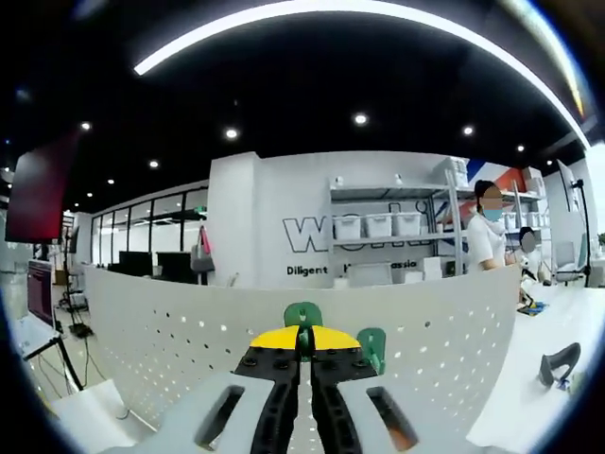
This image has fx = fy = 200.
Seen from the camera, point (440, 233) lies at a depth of 73.3 in.
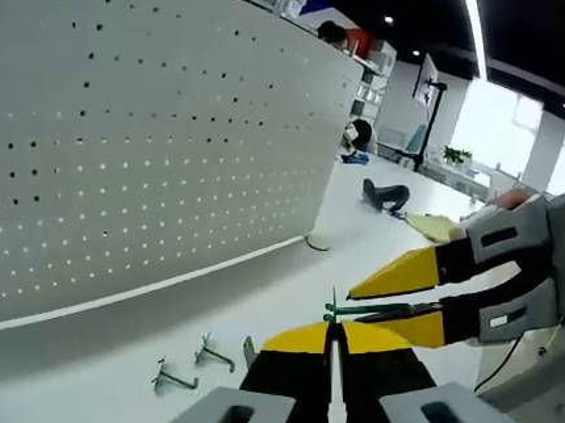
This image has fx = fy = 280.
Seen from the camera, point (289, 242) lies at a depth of 22.0 in.
